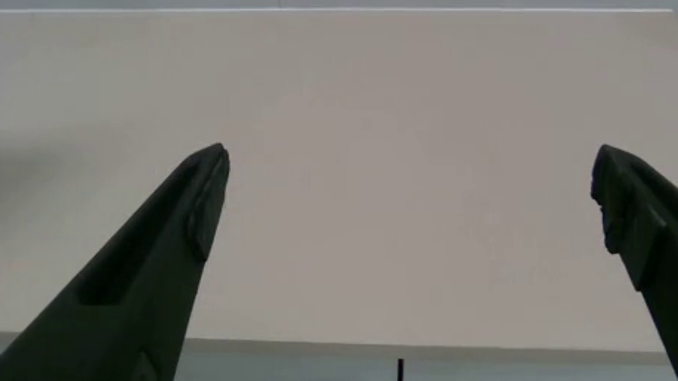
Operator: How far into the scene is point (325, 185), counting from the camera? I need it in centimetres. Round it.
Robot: 45 cm.
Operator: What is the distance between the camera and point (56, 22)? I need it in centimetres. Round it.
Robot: 73 cm.
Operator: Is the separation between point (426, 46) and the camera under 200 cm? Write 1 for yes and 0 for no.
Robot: 1
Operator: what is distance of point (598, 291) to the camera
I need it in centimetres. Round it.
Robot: 35 cm.
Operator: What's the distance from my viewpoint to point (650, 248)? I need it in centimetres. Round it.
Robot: 9 cm.
